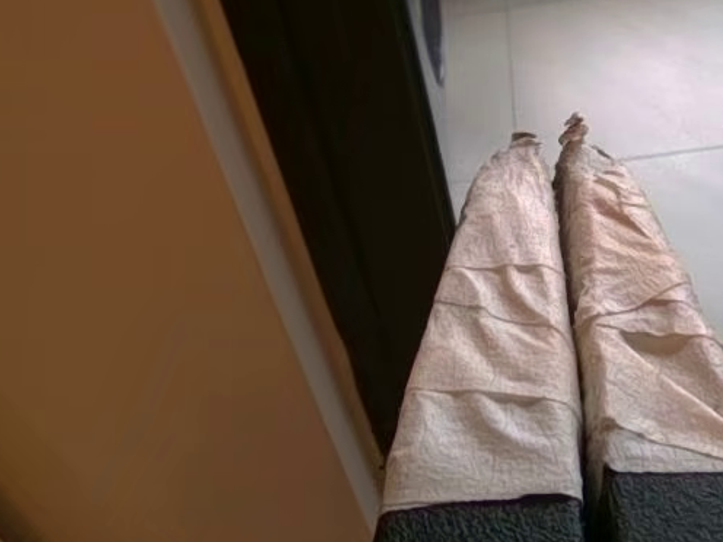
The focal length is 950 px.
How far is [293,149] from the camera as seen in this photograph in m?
0.635

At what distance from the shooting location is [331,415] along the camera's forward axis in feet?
2.392

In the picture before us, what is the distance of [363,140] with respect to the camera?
641 millimetres

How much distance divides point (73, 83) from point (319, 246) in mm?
243

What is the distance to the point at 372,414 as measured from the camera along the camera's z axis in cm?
83.9

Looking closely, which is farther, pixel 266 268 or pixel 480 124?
pixel 480 124

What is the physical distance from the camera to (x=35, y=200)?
54.6 cm

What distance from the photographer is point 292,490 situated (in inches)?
29.57

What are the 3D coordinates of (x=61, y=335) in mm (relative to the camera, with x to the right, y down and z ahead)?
(-184, 40, 621)

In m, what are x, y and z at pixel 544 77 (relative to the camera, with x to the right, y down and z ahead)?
(0.323, -0.338, 1.635)

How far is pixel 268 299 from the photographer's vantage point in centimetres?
60.9

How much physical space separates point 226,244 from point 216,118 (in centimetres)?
7.7

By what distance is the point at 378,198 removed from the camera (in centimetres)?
67.7

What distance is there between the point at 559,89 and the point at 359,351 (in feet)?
3.174

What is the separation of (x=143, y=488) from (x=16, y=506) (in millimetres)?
92

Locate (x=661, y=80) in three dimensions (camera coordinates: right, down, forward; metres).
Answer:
(0.509, -0.322, 1.559)

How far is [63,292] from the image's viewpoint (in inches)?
23.41

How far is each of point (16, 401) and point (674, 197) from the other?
3.267 ft

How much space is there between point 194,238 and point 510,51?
125.4 cm
